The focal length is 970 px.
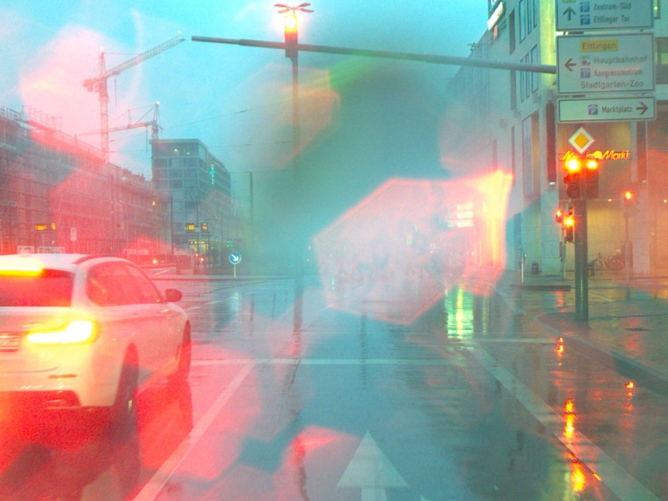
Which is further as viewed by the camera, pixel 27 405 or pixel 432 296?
pixel 432 296

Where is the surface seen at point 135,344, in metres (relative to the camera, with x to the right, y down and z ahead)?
(-1.61, 0.73, 7.96)

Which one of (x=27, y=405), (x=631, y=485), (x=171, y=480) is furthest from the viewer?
(x=27, y=405)

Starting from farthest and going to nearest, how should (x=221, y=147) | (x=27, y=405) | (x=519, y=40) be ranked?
(x=221, y=147) → (x=519, y=40) → (x=27, y=405)

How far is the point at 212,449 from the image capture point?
25.8ft

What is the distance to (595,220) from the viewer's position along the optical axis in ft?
197

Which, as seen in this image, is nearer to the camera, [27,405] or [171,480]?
[171,480]

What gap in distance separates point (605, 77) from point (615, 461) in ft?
46.8

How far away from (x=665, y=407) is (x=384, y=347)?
154 ft

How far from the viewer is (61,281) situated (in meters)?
7.94

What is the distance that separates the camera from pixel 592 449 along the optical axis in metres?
7.60

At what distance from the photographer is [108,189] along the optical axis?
7.97 metres

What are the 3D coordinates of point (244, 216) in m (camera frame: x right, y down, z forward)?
(-4.55, -1.65, 49.62)

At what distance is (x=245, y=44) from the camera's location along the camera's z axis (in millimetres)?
20364

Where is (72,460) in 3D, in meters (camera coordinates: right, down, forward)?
(-2.05, 1.57, 7.68)

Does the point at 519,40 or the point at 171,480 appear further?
the point at 519,40

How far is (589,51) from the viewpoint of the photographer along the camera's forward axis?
2005cm

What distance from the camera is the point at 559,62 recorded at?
66.1 feet

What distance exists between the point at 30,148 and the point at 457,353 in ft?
196

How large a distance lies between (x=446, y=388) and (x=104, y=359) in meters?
59.4

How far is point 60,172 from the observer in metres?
7.86

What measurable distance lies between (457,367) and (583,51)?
4748cm

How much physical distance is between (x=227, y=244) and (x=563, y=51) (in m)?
31.3
